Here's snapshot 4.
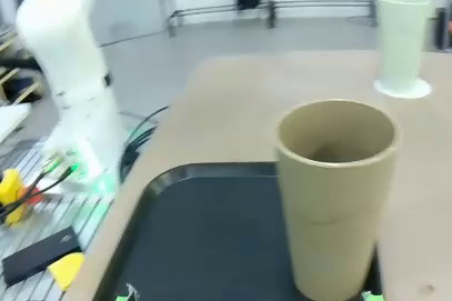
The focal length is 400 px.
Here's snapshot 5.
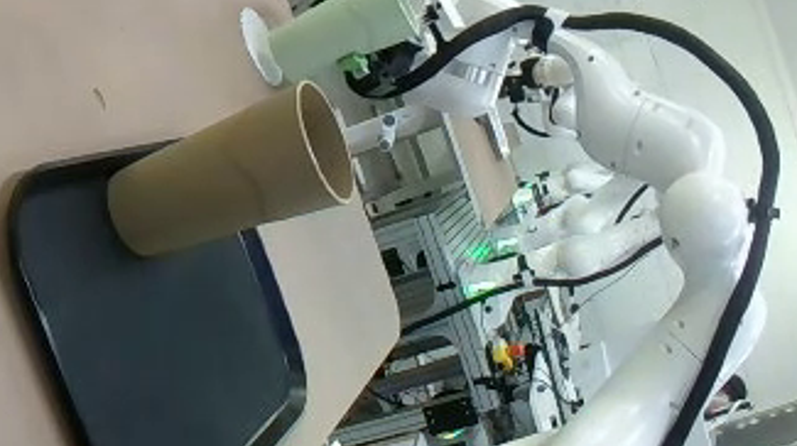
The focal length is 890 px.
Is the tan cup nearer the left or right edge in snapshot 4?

Right.

